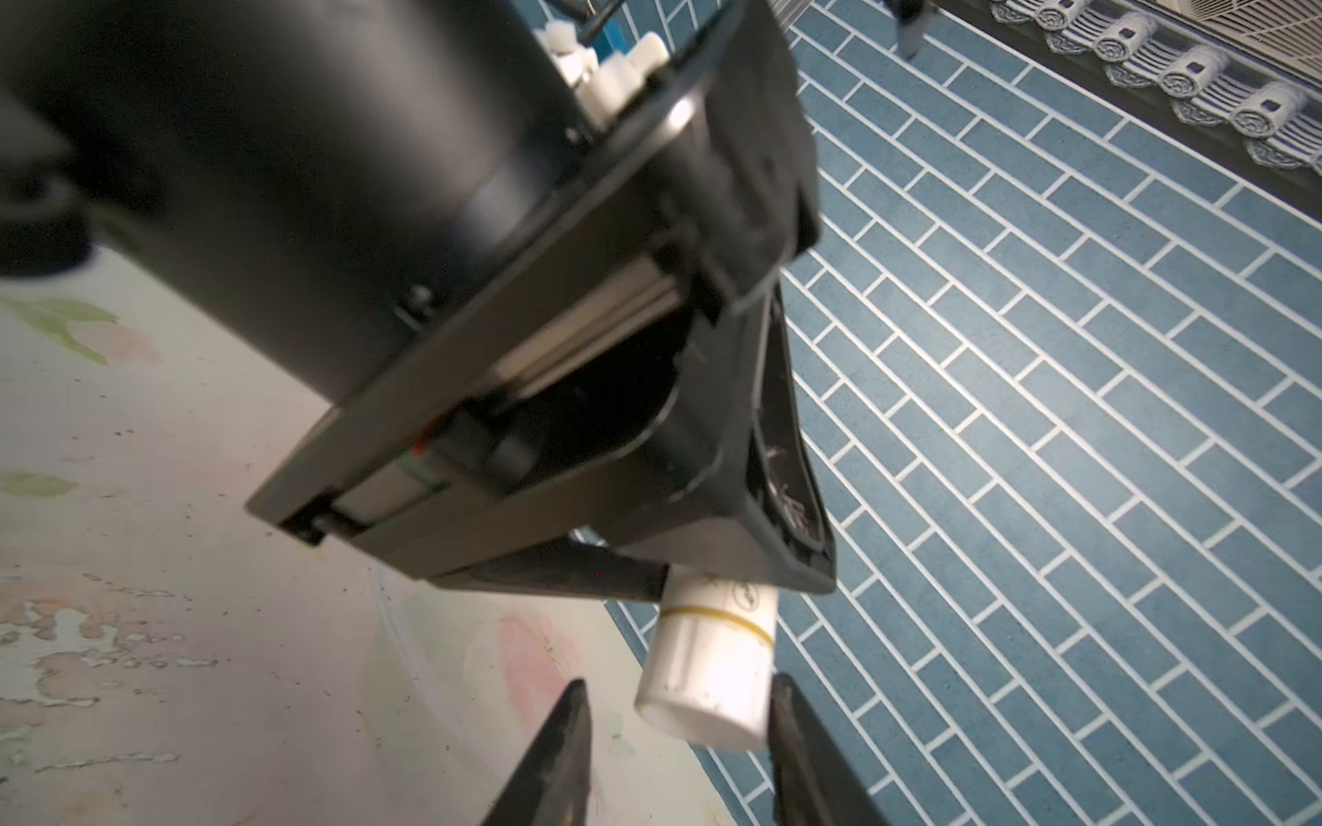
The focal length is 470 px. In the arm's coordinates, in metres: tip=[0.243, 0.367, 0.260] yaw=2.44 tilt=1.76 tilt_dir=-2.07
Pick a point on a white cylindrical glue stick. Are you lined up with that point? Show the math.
White cylindrical glue stick: pixel (704, 690)
Spot straight below the gripper: (667, 699)
Error right in the image ≈ -0.003 m
Error up in the image ≈ -0.010 m
Image right, in the arm's axes = (cos(yaw), sin(yaw)) = (cos(2.44), sin(2.44)) = (-0.764, 0.645)
Image up, in the arm's axes = (-sin(yaw), cos(yaw)) = (-0.645, -0.764)
Move = error right * image right + error up * image up = -0.003 * (-0.764, 0.645) + (-0.010) * (-0.645, -0.764) = (0.009, 0.006) m
Target = tip + move = (0.243, 0.367) + (0.009, 0.006) = (0.252, 0.373) m
Distance to move = sqrt(0.009^2 + 0.006^2) = 0.011 m
Lined up (within 0.02 m)? 0.011 < 0.02, so yes
